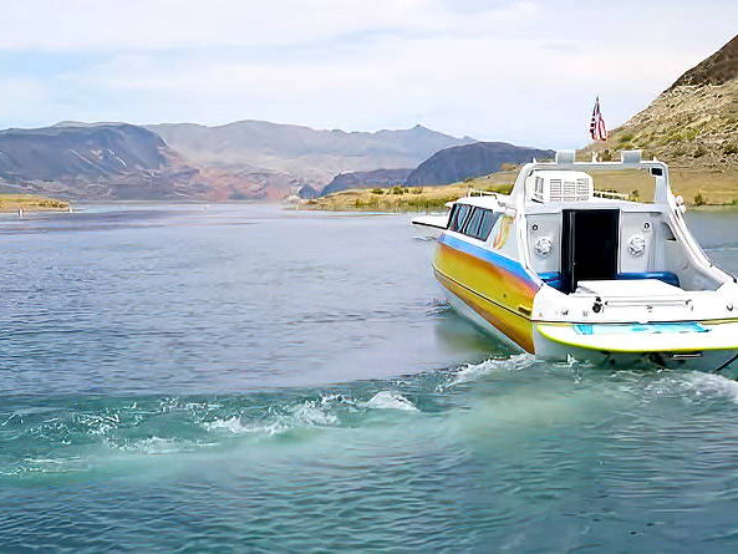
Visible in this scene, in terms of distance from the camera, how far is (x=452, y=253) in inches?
976

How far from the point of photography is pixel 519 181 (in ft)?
67.2

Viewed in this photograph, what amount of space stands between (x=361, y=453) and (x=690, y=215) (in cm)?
6161

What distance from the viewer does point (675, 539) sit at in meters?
9.34

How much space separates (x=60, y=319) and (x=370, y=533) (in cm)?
1775

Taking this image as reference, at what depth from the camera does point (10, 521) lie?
994 centimetres

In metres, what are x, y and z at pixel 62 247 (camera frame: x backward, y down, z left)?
(-56.61, -1.84, 18.92)

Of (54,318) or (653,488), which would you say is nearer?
(653,488)

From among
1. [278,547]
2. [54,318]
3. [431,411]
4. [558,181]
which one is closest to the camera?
[278,547]

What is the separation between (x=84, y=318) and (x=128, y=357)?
662cm

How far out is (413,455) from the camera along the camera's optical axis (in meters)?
12.1

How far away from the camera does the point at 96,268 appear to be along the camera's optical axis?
41.0 metres

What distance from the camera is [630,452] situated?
12.2 metres

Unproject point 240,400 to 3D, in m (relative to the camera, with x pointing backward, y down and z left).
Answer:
(-15.13, 2.03, 2.11)

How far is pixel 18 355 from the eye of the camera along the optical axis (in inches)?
772

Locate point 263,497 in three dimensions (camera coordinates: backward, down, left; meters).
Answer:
(-10.51, 2.51, 1.21)

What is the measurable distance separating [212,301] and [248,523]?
19.3 m

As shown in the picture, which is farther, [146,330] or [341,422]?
[146,330]

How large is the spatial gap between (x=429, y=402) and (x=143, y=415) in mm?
4516

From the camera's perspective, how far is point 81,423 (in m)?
13.8

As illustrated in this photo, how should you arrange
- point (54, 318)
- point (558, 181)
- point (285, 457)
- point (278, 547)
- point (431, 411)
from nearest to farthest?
point (278, 547), point (285, 457), point (431, 411), point (558, 181), point (54, 318)

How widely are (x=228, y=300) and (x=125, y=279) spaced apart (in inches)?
330

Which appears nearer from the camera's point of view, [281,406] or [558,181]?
[281,406]
